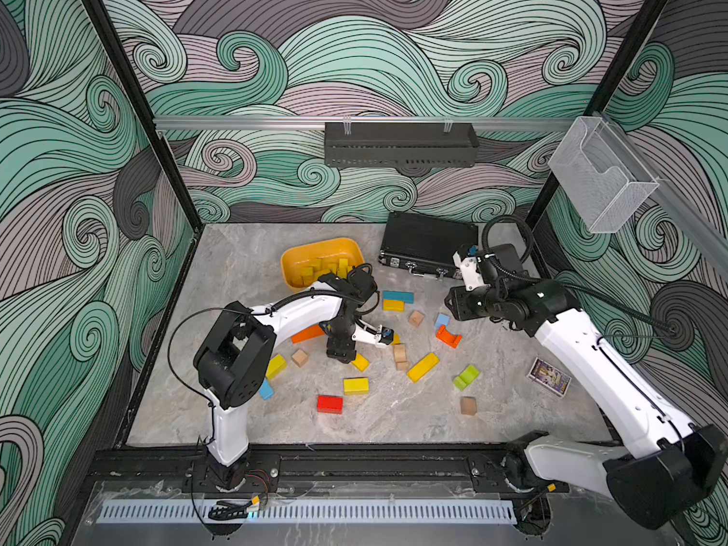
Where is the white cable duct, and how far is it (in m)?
(470, 511), 0.714 m
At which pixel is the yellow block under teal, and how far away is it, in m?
(389, 306), 1.017 m
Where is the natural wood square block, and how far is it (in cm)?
(416, 318), 97.3 cm
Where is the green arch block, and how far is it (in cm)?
(470, 375), 86.8 cm
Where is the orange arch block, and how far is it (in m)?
(443, 334), 0.953 m
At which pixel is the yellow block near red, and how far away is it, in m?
(358, 386), 0.846 m
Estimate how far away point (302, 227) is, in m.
1.233
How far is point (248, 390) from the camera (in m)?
0.510
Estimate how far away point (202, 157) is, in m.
1.074
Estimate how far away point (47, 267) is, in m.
0.658
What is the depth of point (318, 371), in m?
0.899
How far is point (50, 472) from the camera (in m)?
0.663
